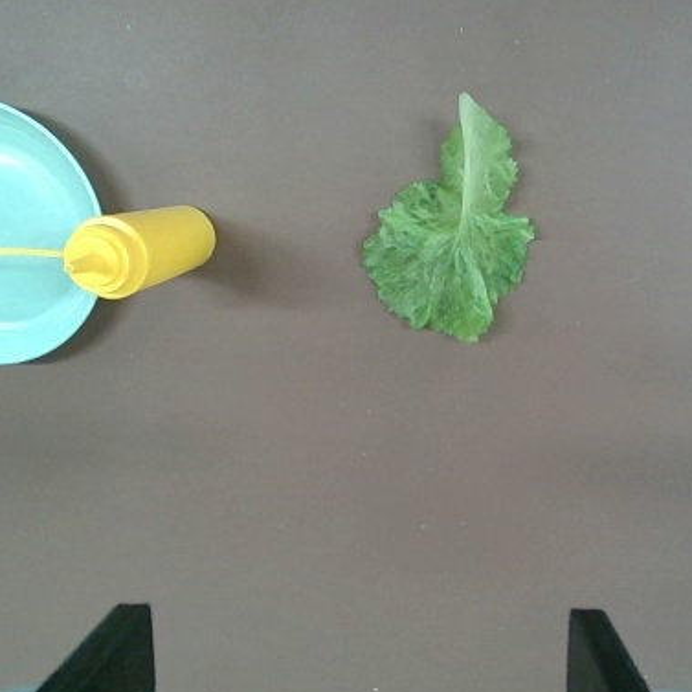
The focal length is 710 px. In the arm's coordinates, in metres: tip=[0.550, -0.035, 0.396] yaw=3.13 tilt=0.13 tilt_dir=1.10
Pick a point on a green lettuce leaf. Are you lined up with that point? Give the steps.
Green lettuce leaf: at (448, 254)
Going straight down, the gripper lands at: (424, 326)
Offset right in the picture ≈ 0.018 m
Offset up in the picture ≈ 0.056 m
Picture right, in the arm's axes = (cos(yaw), sin(yaw)) = (cos(3.13), sin(3.13)) = (-1.000, 0.012)
Picture up, in the arm's axes = (-sin(yaw), cos(yaw)) = (-0.012, -1.000)
Move = offset right * picture right + offset up * picture up = 0.018 * (-1.000, 0.012) + 0.056 * (-0.012, -1.000) = (-0.019, -0.056) m
Goal = tip + move = (0.550, -0.035) + (-0.019, -0.056) = (0.531, -0.091) m
Distance to move = sqrt((-0.019)^2 + (-0.056)^2) = 0.059 m
Lined up (within 0.02 m)? 0.059 >= 0.02, so no
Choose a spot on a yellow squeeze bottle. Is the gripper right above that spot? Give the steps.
Yellow squeeze bottle: at (125, 254)
Going straight down, the gripper lands at: (424, 326)
Offset right in the picture ≈ -0.165 m
Offset up in the picture ≈ 0.067 m
Picture right, in the arm's axes = (cos(yaw), sin(yaw)) = (cos(3.13), sin(3.13)) = (-1.000, 0.012)
Picture up, in the arm's axes = (-sin(yaw), cos(yaw)) = (-0.012, -1.000)
Move = offset right * picture right + offset up * picture up = -0.165 * (-1.000, 0.012) + 0.067 * (-0.012, -1.000) = (0.164, -0.069) m
Goal = tip + move = (0.550, -0.035) + (0.164, -0.069) = (0.714, -0.104) m
Distance to move = sqrt(0.164^2 + (-0.069)^2) = 0.178 m
Lined up (within 0.02 m)? 0.178 >= 0.02, so no
